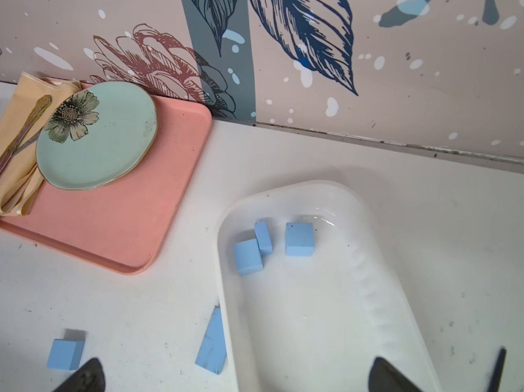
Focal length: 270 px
The arm sets a ruler down so it separates the small blue block @ 300,232 from the sky-blue wooden block @ 64,358. Which side of the ruler is the sky-blue wooden block @ 64,358 on in the image, right or left? Left
Would moving the gripper leftward in the image take it from the sky-blue wooden cube @ 248,258 toward the sky-blue wooden block @ 64,358? Yes
